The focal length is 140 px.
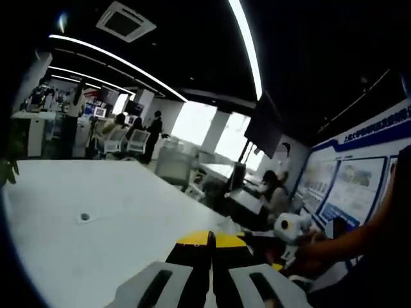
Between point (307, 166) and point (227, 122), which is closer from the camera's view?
point (307, 166)

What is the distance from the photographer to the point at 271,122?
3.189ft

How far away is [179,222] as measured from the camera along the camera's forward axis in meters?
0.608

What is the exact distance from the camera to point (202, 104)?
511.2cm

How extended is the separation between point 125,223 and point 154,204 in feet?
0.779

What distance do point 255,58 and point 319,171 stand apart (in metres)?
2.734

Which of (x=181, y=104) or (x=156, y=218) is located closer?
(x=156, y=218)

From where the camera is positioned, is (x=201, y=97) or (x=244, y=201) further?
(x=201, y=97)

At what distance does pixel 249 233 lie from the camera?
311 mm

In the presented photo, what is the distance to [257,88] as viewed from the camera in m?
2.137

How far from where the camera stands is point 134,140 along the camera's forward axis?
264.8 centimetres

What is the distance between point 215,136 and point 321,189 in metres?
3.910

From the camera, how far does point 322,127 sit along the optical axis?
273.0 centimetres

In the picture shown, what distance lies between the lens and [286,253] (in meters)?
0.232

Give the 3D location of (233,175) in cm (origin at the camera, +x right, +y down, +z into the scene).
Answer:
(16.0, 5.8, 99.8)

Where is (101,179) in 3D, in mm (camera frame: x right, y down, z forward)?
(-644, 68, 596)

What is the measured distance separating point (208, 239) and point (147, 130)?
11.896 feet
